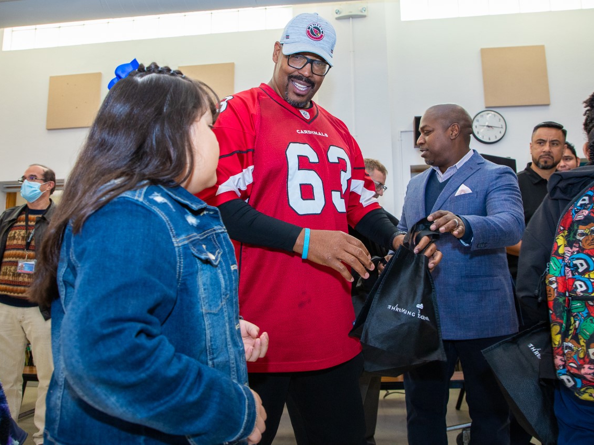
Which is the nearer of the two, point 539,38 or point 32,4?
point 32,4

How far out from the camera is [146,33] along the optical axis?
7183 mm

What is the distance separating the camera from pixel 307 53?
177cm

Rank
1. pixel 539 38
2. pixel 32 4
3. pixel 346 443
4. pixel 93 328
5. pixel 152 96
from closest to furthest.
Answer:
1. pixel 93 328
2. pixel 152 96
3. pixel 346 443
4. pixel 32 4
5. pixel 539 38

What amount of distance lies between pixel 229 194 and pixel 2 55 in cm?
774

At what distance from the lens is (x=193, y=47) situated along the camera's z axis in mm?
6975

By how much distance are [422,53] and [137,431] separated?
6658 mm

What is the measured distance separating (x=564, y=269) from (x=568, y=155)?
3.19 m

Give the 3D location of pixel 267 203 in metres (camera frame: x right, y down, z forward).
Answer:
(-0.10, -0.06, 1.63)

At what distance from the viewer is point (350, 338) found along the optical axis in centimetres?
170

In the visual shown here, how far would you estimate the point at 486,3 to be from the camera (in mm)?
6590

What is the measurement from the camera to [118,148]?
874 mm

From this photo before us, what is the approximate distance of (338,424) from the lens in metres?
1.54

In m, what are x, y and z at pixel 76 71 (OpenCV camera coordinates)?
(-3.35, -2.29, 7.21)

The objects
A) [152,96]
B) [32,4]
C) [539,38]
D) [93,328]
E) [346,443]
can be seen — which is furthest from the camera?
[539,38]

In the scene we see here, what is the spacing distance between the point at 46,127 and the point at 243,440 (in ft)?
24.6

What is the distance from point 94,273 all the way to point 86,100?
7.24m

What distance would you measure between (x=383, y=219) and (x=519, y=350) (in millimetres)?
687

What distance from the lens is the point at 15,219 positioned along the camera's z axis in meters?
3.91

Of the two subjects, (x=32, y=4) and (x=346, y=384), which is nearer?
(x=346, y=384)

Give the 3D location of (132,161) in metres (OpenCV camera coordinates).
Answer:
(-0.30, -0.11, 0.87)

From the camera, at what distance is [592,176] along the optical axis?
1461mm

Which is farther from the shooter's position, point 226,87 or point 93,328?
point 226,87
